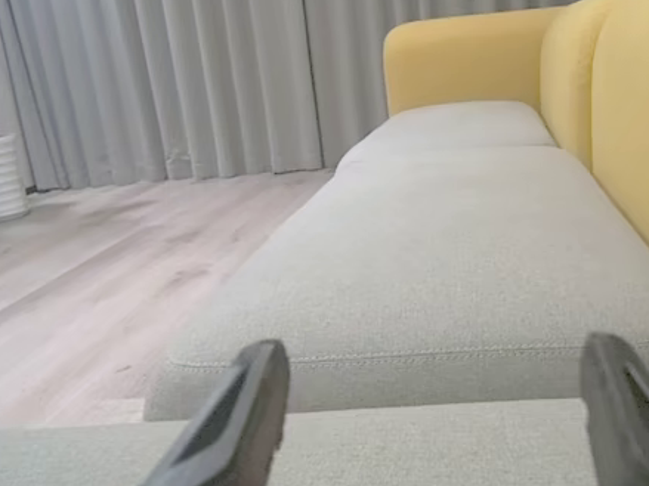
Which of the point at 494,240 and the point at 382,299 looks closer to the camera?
the point at 382,299

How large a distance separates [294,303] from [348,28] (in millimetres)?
3256

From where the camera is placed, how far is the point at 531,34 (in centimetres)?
275.0

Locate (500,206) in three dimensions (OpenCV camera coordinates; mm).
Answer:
(253, -53, 1032)

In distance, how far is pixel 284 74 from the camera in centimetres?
392.9

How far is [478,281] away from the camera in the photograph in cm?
74.4

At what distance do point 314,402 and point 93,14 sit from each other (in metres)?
3.801

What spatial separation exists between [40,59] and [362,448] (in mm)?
4178

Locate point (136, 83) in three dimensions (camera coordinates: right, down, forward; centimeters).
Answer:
(-97.5, -83.4, 409.4)

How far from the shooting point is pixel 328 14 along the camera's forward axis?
381.7 centimetres

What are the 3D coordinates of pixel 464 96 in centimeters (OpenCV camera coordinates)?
(56.0, -58.0, 289.9)

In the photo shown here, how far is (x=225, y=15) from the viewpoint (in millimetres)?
3908

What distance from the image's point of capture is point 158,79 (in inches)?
160.13

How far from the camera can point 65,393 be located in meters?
1.523

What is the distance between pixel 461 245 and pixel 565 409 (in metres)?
0.416

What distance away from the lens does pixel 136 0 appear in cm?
397.5

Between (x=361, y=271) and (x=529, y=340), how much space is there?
23.3 centimetres

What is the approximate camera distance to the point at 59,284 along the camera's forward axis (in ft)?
7.760

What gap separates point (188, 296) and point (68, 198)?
2.222 m
